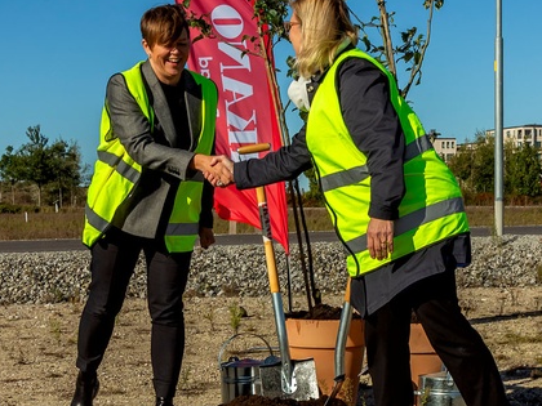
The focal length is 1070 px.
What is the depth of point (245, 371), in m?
4.934
